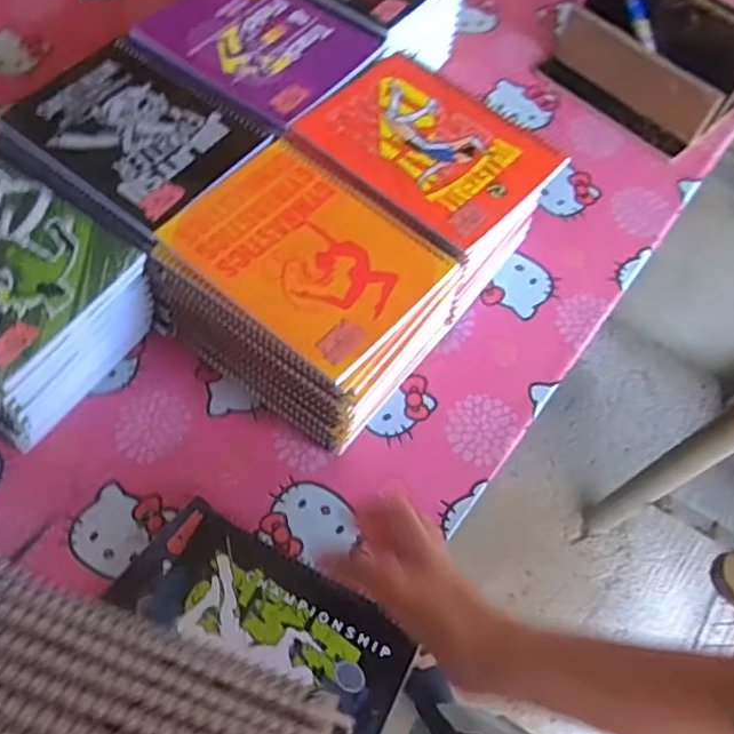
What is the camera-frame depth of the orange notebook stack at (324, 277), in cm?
56.9
